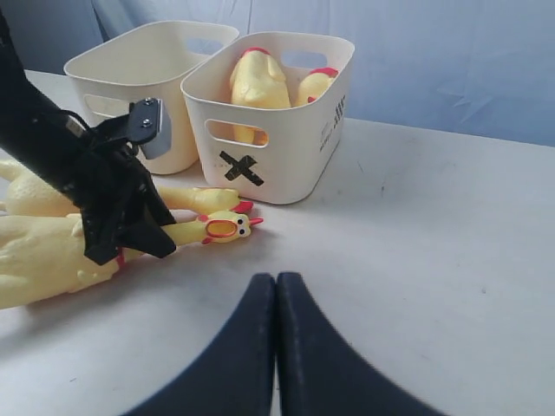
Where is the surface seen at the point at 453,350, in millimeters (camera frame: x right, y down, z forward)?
(158, 144, 384)

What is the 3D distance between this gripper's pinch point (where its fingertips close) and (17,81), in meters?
0.280

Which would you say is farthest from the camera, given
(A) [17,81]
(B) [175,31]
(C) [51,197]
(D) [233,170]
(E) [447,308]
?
(B) [175,31]

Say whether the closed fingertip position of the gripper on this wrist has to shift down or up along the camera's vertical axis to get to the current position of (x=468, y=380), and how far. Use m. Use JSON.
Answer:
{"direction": "down", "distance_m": 0.129}

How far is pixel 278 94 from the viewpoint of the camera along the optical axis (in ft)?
1.878

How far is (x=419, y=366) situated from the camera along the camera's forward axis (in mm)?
373

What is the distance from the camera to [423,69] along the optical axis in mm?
753

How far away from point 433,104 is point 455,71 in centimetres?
7.1

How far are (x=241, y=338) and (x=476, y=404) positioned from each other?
344 mm

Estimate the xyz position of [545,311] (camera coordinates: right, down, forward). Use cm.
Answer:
(25.7, 11.7, 41.2)

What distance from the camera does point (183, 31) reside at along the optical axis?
721 mm

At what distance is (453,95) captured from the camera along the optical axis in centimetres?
76.2

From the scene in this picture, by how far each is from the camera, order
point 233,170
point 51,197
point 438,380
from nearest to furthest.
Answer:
1. point 438,380
2. point 51,197
3. point 233,170

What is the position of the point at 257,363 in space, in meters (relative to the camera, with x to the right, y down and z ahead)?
(-0.003, 0.030, 0.074)

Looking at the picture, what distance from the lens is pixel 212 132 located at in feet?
1.695

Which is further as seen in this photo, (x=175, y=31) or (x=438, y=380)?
(x=175, y=31)

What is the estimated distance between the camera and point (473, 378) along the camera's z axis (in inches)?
14.30

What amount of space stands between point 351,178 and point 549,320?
0.911 ft

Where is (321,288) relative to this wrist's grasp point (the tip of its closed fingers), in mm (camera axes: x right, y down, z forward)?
(47, 71, 324)

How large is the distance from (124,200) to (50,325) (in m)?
0.153

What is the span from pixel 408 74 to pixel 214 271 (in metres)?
0.522

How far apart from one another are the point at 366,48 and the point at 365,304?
51.0cm

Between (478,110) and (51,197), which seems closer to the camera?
(51,197)

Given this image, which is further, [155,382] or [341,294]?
[341,294]

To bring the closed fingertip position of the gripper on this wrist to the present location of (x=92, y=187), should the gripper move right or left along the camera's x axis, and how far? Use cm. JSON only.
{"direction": "left", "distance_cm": 15.6}

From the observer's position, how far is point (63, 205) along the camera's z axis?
0.477m

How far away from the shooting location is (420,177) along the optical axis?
23.20 inches
